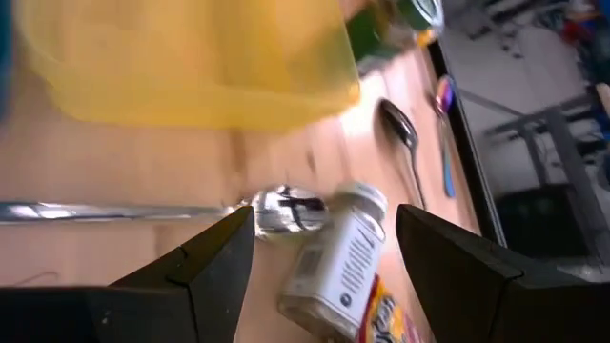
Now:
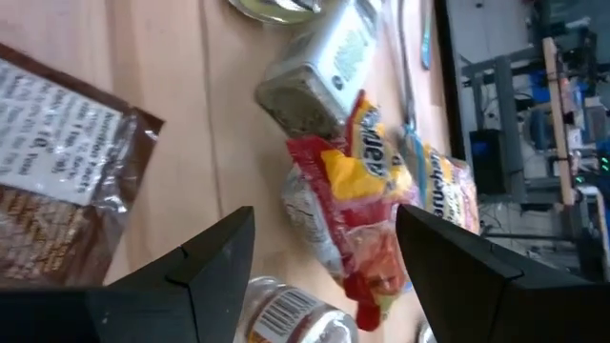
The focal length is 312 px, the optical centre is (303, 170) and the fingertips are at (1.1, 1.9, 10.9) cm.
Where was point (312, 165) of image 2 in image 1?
out of view
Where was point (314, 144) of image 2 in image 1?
out of view
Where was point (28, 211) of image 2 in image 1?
out of view
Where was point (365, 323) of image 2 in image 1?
out of view
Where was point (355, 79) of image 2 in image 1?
[363, 284]
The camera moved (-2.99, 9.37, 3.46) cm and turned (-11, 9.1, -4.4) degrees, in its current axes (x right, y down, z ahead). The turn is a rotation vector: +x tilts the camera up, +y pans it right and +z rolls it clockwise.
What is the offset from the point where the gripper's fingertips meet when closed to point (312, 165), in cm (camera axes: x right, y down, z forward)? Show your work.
Same point in image 1: out of view, so can't triangulate
Depth ≈ 15.5 cm
Right of the camera = (x - centre x) · depth / focal length = (312 - 303) · 15.5 / 312 = 0.4 cm
Down from the camera = (y - centre y) · depth / focal length = (165 - 170) · 15.5 / 312 = -0.2 cm
From the fingertips = (right, down, depth) - fingertips = (0.4, -0.2, 15.5) - (1.1, 1.9, 10.9) = (-0.7, -2.1, 4.6) cm
Between the fingers? no
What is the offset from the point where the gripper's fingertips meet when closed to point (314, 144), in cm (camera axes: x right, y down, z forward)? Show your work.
Same point in image 1: out of view, so can't triangulate
Depth ≈ 15.7 cm
Right of the camera = (x - centre x) · depth / focal length = (314 - 303) · 15.7 / 312 = 0.6 cm
Down from the camera = (y - centre y) · depth / focal length = (144 - 170) · 15.7 / 312 = -1.3 cm
From the fingertips = (right, down, depth) - fingertips = (0.6, -1.3, 15.7) - (1.1, 1.9, 10.9) = (-0.5, -3.2, 4.8) cm
Between the fingers? no
